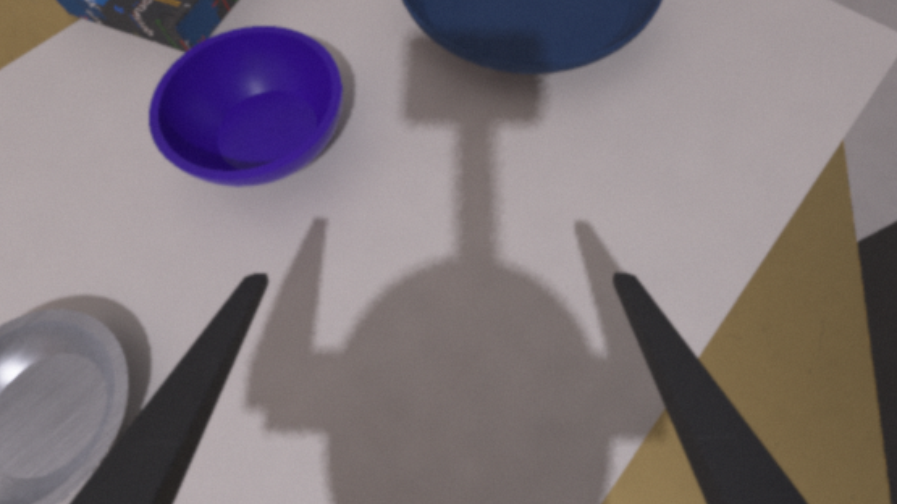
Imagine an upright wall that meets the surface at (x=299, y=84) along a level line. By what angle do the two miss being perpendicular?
48 degrees
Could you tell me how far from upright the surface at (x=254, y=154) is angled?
90 degrees
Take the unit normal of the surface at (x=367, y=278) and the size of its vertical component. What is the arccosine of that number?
0 degrees
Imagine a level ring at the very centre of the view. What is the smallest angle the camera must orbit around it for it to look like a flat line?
69 degrees
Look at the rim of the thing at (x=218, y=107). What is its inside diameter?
7 centimeters
